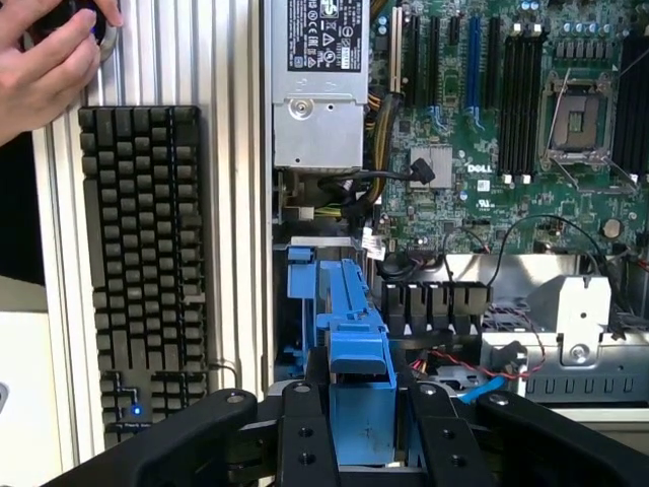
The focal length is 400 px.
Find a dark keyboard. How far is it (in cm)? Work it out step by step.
Pixel: (140, 151)
Opposite edges: (92, 277), (203, 274)
Apparent size = sqrt((203 - 92)**2 + (277 - 274)**2) = 111 px
Actual size ~ 11.9 cm
Depth = focal length * actual size / apparent size = 400 * 11.9 / 111 = 42.9 cm
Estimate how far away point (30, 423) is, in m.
0.568
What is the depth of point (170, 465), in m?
0.082
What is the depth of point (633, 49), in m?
0.413
